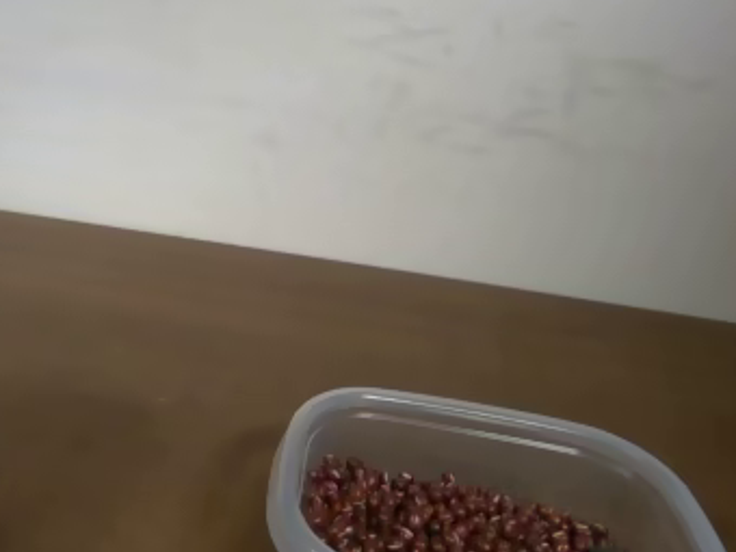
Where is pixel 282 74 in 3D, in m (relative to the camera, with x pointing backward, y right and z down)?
(-0.571, -0.070, -0.161)

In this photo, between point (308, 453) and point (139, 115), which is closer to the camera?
point (308, 453)

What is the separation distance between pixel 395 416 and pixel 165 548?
120 mm

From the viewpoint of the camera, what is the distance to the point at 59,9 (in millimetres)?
549

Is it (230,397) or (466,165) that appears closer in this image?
(230,397)

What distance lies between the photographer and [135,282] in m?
0.528

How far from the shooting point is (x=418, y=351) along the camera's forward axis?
0.513 meters

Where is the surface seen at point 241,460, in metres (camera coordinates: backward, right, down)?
(-0.368, -0.068, 0.099)

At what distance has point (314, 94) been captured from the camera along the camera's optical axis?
1.894 feet

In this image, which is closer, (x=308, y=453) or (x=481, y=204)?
(x=308, y=453)

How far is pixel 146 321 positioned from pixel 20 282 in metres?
0.109

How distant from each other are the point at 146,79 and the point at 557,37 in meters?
0.320

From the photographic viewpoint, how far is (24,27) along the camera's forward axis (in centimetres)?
55.4

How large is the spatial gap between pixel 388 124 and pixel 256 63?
0.117m

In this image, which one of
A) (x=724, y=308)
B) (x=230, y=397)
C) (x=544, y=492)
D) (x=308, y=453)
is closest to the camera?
(x=308, y=453)

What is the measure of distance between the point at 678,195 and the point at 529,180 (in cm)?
11.4

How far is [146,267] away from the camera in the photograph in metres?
0.556

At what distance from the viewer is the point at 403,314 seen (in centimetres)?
55.9

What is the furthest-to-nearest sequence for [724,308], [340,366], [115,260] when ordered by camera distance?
1. [724,308]
2. [115,260]
3. [340,366]

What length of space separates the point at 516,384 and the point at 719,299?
0.820ft

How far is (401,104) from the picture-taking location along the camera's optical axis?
58.1 cm

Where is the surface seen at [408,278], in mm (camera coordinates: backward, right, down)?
(-626, 32, 3)

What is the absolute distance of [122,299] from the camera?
1.639 feet
